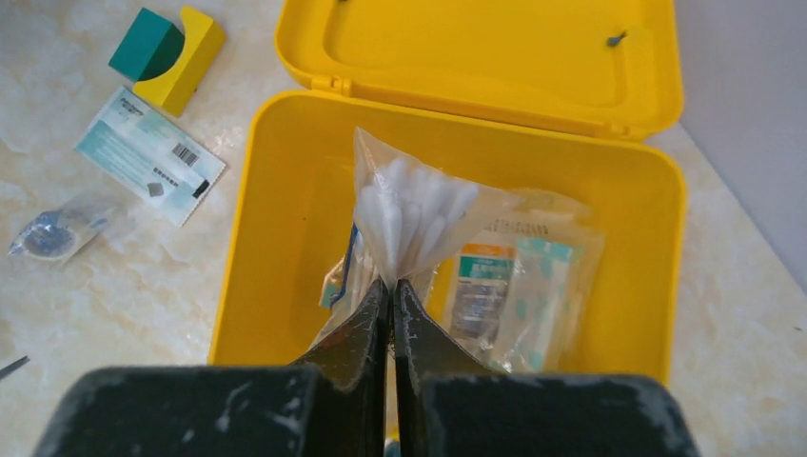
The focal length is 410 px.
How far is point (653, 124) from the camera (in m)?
0.213
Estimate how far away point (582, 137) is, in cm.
20.3
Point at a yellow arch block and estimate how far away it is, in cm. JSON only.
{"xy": [167, 90], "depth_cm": 29.2}
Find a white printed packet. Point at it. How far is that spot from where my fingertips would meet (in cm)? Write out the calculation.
Where the fingertips would meet: pixel (392, 288), depth ≈ 14.9 cm
White printed packet: pixel (135, 145), depth ≈ 31.0 cm
Forward = object depth − fingertip depth = 31.0 − 14.9 = 16.1 cm
Right of the fingertips ≈ -20.0 cm
Down from the fingertips ≈ -8.6 cm
Distance = √(forward² + right² + down²) = √(16.1² + (-20.0)² + (-8.6)²) = 27.1 cm
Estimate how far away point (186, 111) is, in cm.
31.7
